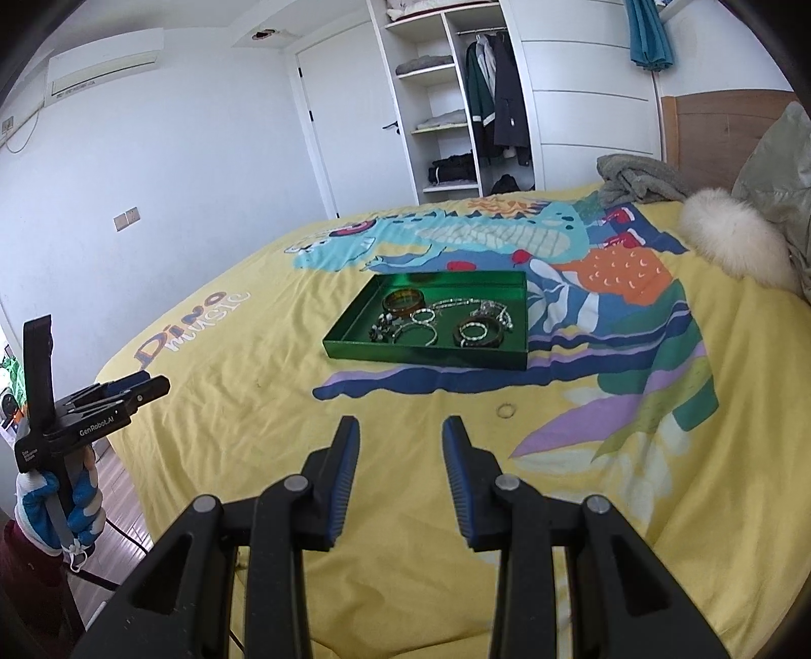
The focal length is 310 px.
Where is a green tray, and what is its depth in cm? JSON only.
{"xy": [367, 309], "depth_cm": 57.8}
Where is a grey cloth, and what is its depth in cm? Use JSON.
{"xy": [634, 179], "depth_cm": 58.1}
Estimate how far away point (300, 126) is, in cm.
217.5
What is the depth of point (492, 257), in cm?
63.7
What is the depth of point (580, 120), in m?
1.053
